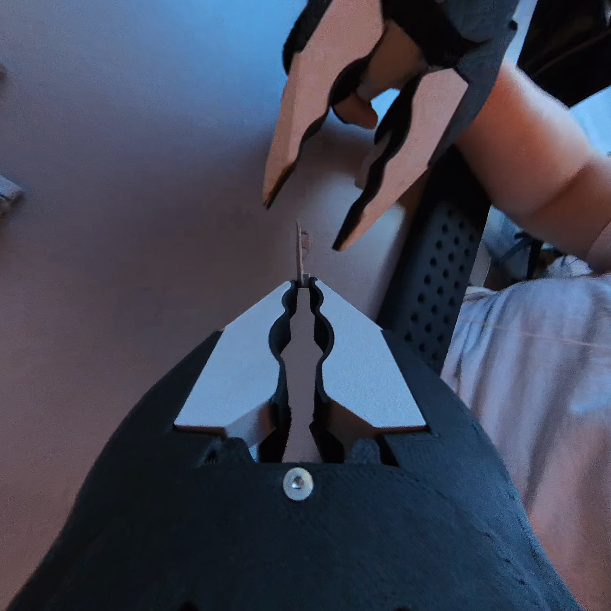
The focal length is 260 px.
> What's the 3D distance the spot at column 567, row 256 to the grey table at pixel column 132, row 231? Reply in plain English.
Measured in 3D, the distance from the spot at column 567, row 256 to the grey table at pixel column 132, row 231 is 216.4 cm.
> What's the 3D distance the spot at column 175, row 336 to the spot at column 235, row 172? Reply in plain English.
Measured in 3D, the distance from the spot at column 175, row 336 to the spot at column 235, row 172 is 12.3 cm.
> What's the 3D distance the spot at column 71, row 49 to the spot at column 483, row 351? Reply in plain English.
Measured in 3D, the distance from the spot at column 71, row 49 to the spot at column 483, row 351 is 40.1 cm.
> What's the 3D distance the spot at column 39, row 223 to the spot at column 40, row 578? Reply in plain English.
Measured in 3D, the distance from the spot at column 39, row 223 to the spot at column 40, row 578 is 16.3 cm.
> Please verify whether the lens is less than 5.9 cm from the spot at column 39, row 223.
No
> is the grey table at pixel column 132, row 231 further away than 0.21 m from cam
No
